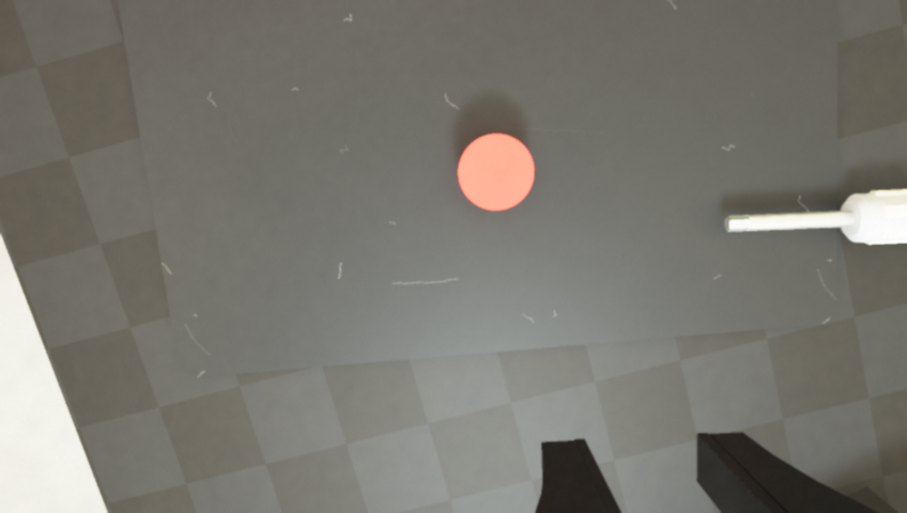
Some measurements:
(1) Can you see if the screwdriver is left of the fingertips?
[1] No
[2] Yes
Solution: 1
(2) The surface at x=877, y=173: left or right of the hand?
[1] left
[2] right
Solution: 2
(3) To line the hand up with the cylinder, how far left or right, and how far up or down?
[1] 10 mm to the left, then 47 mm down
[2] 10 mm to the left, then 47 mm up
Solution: 2
